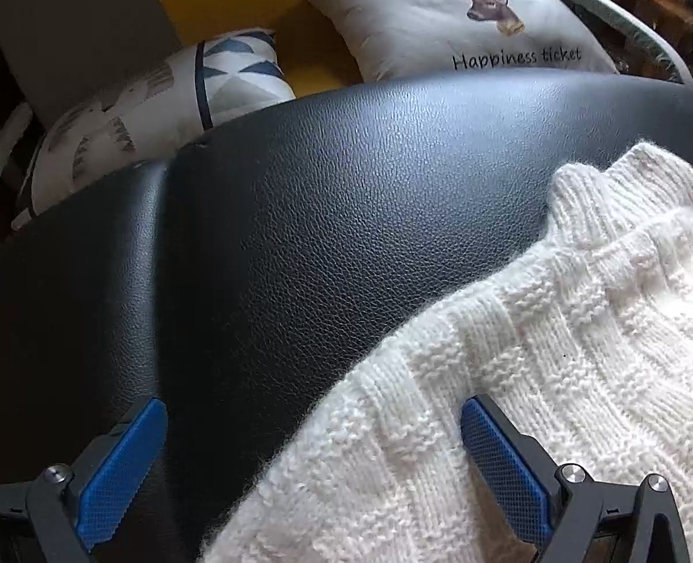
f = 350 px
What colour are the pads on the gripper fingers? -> The pads are blue.
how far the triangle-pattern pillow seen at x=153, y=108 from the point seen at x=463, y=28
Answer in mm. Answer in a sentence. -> The distance of the triangle-pattern pillow seen at x=153, y=108 from the point seen at x=463, y=28 is about 463 millimetres.
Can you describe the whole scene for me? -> A cream-white knit with a ribbed texture is draped over a black, leathery piece of furniture. Two gripper fingers with textured pads reach in from the bottom of the view. Behind the furniture are two light-coloured pillows, one with geometric shapes and one with an animal's head and some writing, near a mustard-yellow surface.
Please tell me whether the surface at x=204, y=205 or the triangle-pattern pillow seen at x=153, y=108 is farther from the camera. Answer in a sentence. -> Of the surface at x=204, y=205 and the triangle-pattern pillow seen at x=153, y=108, the one farther from the camera is the triangle-pattern pillow seen at x=153, y=108.
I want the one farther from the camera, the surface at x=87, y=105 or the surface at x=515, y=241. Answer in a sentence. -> Given the surface at x=87, y=105 and the surface at x=515, y=241, the farther one from the lens is the surface at x=87, y=105.
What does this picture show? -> A white knitted garment lies on a black leather-like surface between two blue-padded gripper fingers, with printed pillows in the background.
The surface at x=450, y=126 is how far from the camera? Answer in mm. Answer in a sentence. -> The image puts the surface at x=450, y=126 at a depth of 186 millimetres.
